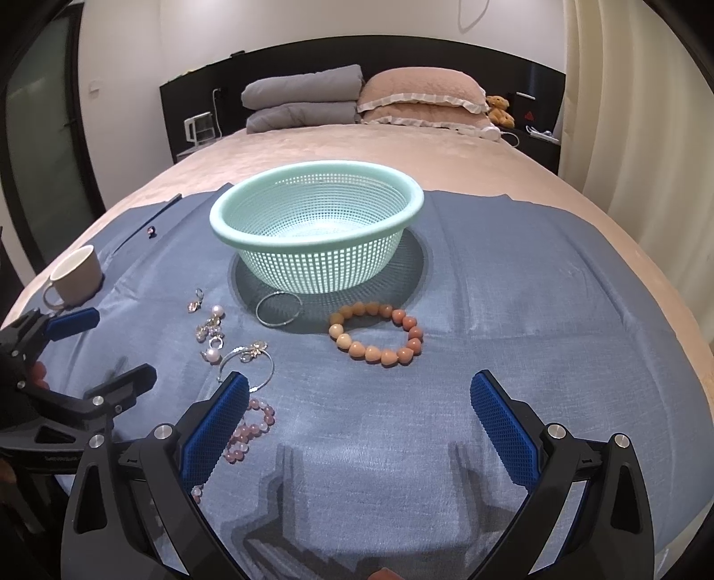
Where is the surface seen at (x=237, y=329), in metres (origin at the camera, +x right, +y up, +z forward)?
(-0.106, -0.029, 0.226)

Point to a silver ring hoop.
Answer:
(279, 309)

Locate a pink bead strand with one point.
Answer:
[250, 431]

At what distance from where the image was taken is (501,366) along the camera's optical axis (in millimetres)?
186

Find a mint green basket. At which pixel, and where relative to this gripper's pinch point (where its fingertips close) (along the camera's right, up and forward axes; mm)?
[317, 210], offset (-53, 149, 217)

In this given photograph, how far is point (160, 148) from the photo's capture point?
1564mm

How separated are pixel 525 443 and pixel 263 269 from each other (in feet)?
0.692

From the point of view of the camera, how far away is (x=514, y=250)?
0.969 feet

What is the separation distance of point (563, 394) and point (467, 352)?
90 mm

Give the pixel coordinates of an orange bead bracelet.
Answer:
(376, 333)

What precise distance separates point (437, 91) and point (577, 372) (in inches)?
53.75

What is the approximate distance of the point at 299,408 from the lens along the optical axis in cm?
17.0

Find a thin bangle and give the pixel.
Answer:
[246, 367]

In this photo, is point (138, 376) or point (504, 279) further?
point (504, 279)

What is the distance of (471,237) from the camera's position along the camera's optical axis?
31.6 cm

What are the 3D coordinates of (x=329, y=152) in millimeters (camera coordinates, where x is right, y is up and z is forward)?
(-75, 385, 662)

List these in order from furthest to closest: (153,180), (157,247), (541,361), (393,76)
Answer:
(393,76), (153,180), (157,247), (541,361)

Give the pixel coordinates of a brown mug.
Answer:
(76,277)

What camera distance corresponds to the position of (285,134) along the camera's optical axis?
98.9 centimetres

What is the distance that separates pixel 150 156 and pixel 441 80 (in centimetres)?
208.6

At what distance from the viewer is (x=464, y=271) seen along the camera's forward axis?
0.270 m

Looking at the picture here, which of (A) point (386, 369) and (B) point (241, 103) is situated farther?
(B) point (241, 103)

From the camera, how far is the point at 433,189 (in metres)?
0.439
